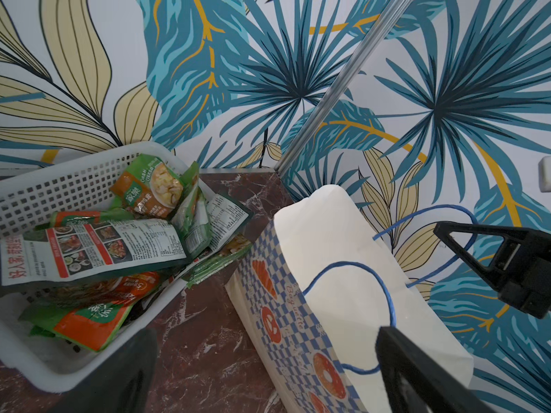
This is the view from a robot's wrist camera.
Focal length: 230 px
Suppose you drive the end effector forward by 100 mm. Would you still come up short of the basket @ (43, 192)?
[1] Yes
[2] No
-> 1
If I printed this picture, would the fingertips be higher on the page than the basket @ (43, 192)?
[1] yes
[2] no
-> 2
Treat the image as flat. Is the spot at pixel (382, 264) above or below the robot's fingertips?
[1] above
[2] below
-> 1
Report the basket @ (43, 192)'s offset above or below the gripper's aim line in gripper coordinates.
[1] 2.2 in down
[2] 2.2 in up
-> 1
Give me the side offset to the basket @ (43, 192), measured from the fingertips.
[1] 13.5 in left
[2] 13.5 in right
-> 1
